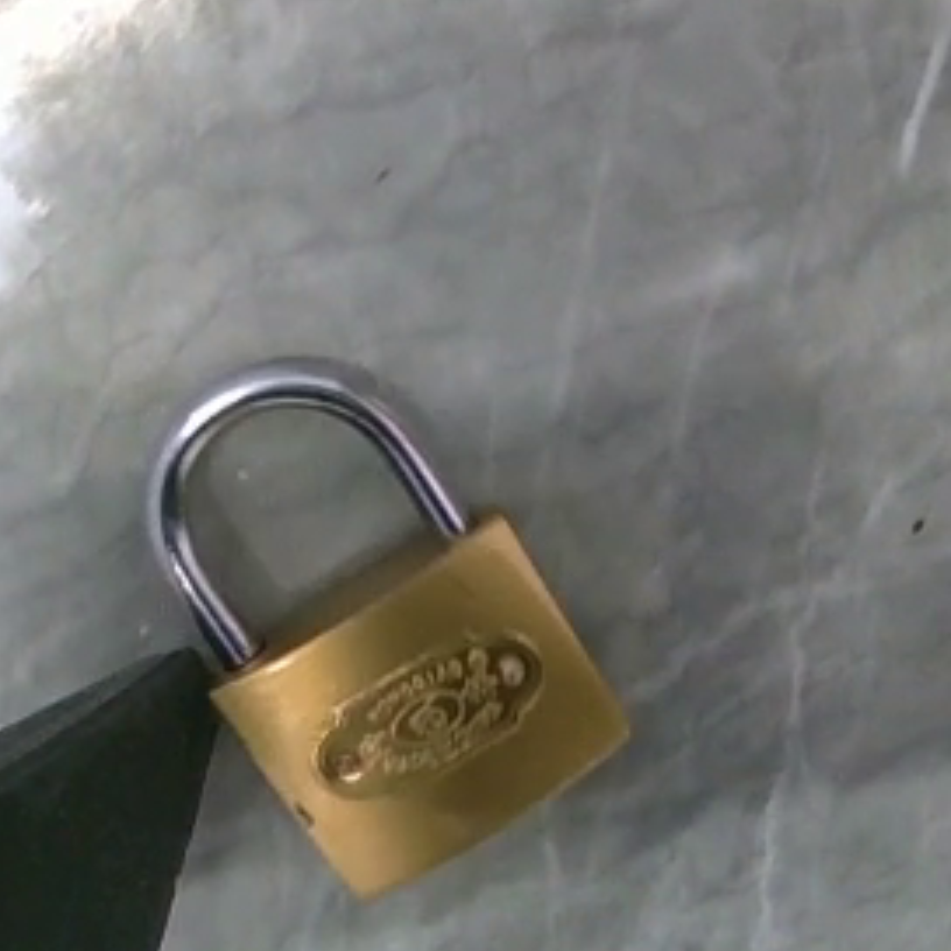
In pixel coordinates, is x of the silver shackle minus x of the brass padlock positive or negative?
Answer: negative
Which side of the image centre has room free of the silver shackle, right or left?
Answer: right
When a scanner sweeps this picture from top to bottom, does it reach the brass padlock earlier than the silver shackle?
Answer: no
